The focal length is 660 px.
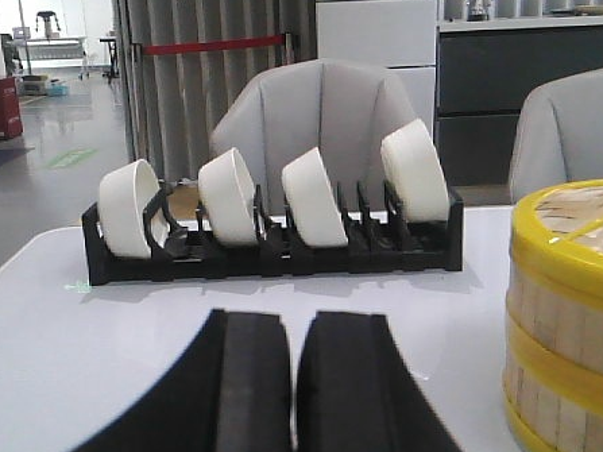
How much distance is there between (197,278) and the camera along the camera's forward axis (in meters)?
0.724

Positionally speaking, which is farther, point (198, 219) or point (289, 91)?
point (289, 91)

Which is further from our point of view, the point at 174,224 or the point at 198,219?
the point at 174,224

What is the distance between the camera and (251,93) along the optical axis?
5.077ft

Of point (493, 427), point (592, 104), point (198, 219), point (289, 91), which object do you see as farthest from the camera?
point (289, 91)

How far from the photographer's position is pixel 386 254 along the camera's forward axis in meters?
0.713

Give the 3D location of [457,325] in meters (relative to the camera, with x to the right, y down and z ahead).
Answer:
(0.141, 0.090, 0.600)

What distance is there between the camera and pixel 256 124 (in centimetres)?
153.6

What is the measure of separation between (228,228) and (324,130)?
2.916ft

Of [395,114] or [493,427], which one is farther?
[395,114]

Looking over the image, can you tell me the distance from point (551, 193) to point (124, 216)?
42.6 centimetres

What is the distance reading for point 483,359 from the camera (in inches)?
21.34

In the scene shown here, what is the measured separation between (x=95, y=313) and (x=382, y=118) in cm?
97.4

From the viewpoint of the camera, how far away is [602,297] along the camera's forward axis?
35.3cm

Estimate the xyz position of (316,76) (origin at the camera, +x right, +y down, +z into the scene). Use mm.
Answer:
(35, -358, 1573)

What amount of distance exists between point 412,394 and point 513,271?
36.1 centimetres

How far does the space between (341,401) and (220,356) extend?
20 mm

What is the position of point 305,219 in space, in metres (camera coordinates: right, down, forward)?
(0.004, -0.007, 0.702)

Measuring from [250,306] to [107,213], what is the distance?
7.35 inches

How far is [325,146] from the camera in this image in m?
1.561

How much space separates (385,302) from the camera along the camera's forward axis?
652 millimetres

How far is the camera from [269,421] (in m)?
0.087

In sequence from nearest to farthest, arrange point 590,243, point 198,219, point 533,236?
point 590,243 < point 533,236 < point 198,219
